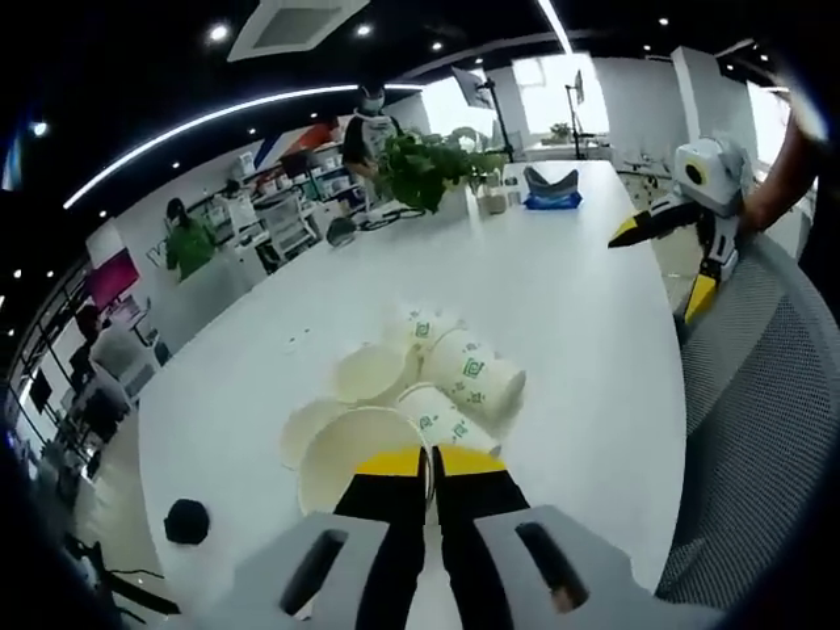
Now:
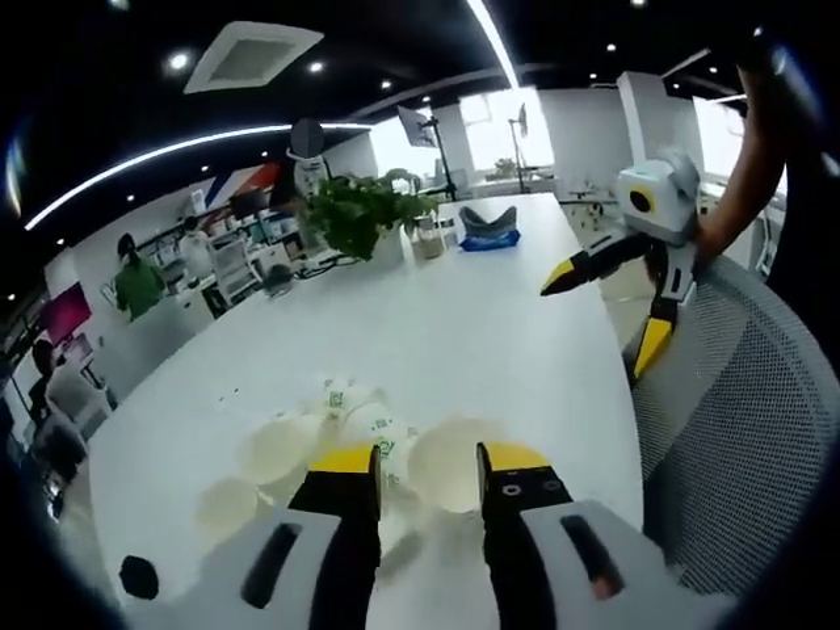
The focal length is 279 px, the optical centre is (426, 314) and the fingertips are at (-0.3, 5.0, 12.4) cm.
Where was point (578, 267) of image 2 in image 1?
[640, 224]
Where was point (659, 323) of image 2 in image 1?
[705, 280]
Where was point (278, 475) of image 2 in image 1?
[373, 394]
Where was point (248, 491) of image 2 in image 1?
[339, 409]
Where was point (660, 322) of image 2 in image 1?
[706, 279]
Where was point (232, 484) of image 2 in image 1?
[321, 405]
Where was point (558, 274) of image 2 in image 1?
[623, 230]
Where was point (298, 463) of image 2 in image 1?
[393, 383]
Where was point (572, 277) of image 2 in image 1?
[636, 233]
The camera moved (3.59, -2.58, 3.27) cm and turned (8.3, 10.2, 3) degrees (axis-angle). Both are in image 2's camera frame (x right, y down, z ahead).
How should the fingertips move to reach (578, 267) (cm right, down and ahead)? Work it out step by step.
In image 1: (640, 224)
Lens distortion: too large to triangulate
Depth by eye ≈ 26.2 cm
Right of the camera ≈ 16.1 cm
Down from the camera ≈ -5.0 cm
From the fingertips = (right, down, depth) - fingertips = (16.1, -5.0, 26.2) - (-0.3, 5.0, 12.4) = (16.4, -10.0, 13.8) cm
Would closing now pinch that exact spot? no
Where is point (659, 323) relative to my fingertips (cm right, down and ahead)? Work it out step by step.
In image 1: (705, 280)
Lens distortion: too large to triangulate
Depth by eye ≈ 16.0 cm
Right of the camera ≈ 18.1 cm
Down from the camera ≈ 0.7 cm
From the fingertips = (right, down, depth) - fingertips = (18.1, 0.7, 16.0) - (-0.3, 5.0, 12.4) = (18.4, -4.3, 3.6) cm
Would closing now pinch that exact spot? no
